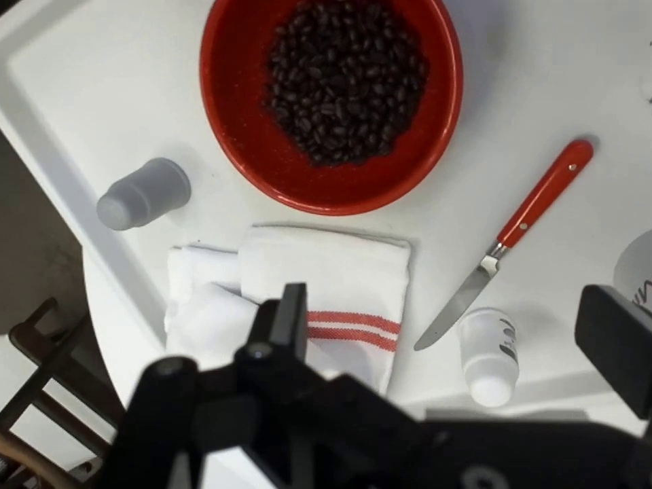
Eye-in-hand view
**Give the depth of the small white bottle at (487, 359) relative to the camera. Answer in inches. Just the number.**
14.3

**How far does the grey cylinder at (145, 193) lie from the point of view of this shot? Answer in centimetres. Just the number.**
38.4

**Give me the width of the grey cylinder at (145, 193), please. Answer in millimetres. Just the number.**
40

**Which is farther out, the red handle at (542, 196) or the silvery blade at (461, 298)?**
silvery blade

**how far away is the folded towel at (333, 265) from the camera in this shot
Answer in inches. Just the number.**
16.0

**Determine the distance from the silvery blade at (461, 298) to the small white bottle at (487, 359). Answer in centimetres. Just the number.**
5.7

